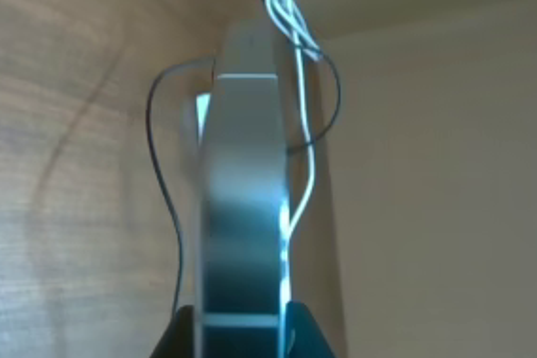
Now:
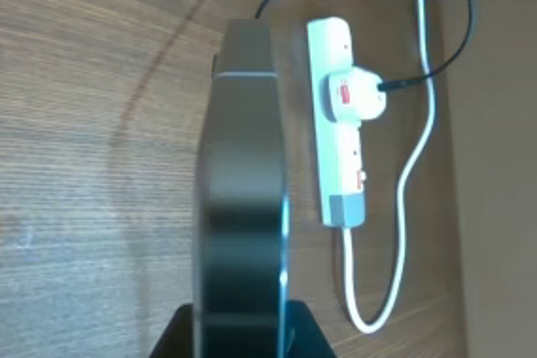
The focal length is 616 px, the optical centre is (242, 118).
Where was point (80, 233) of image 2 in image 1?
out of view
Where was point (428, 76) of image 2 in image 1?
[309, 143]
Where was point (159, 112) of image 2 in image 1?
[59, 189]
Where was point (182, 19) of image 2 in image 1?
[83, 101]
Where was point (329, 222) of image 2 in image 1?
hidden
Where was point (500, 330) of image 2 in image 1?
out of view
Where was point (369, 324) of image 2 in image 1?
out of view
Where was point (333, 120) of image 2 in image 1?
hidden
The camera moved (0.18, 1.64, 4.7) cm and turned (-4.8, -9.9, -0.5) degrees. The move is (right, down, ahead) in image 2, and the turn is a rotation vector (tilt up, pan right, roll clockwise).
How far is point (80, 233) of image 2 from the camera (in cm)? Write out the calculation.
In image 1: out of view, so can't triangulate
Estimated depth ≈ 35.7 cm
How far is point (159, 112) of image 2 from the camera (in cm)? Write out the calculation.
In image 1: (59, 189)
Lens distortion: small
With the camera's turn undone = (59, 189) rotated by (4.8, 9.9, 0.5) degrees = (171, 134)
Shift in y = 134 - 112 = 22 px
Pixels from centre = 134 - 118 = 16 px
Depth = (focal length * move down - pixels from centre * move ahead) / shift = (616 * 1.64 - 16 * 4.7) / 22 = (1010.24 - 75.2) / 22 = 935.04 / 22 = 42.5 cm
